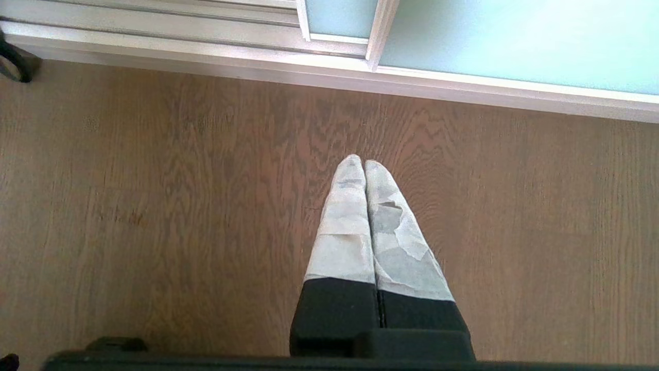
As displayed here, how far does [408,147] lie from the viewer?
2.090ft

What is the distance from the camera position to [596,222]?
0.640 metres

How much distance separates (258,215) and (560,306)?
598mm

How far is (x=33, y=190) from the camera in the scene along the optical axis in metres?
0.597

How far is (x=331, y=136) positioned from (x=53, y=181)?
51.5 centimetres

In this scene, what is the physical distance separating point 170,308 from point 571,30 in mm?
740

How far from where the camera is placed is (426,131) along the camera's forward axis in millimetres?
642

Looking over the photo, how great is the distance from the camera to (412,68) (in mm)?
554

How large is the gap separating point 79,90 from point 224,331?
0.520 meters

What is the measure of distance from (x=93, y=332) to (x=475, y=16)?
2.563ft

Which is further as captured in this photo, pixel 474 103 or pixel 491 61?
pixel 474 103

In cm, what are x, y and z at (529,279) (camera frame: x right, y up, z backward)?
(38.0, -17.8, -62.6)

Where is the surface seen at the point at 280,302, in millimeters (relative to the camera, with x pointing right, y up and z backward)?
(-91, -211, -601)

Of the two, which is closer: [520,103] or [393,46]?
[393,46]

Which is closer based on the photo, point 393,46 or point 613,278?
point 393,46

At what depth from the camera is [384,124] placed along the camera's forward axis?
0.638 meters

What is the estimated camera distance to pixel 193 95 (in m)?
0.618

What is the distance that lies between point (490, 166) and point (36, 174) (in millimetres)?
847

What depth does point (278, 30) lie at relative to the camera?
1.831 feet

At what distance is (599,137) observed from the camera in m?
0.657

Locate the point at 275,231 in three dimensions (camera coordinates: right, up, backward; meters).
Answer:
(-0.100, -0.083, -0.607)
